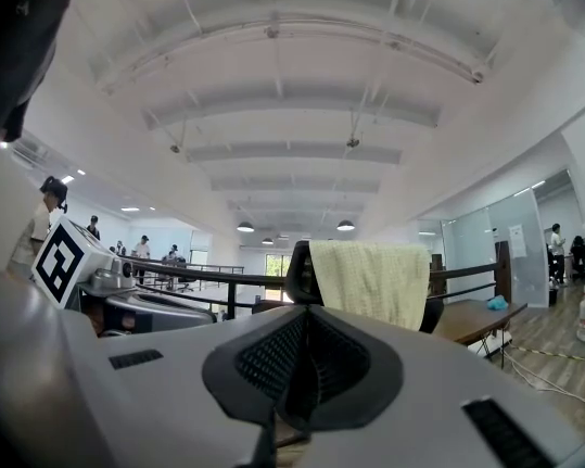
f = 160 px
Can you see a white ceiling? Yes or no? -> Yes.
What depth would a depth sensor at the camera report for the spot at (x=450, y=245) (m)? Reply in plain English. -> Approximately 3.21 meters.
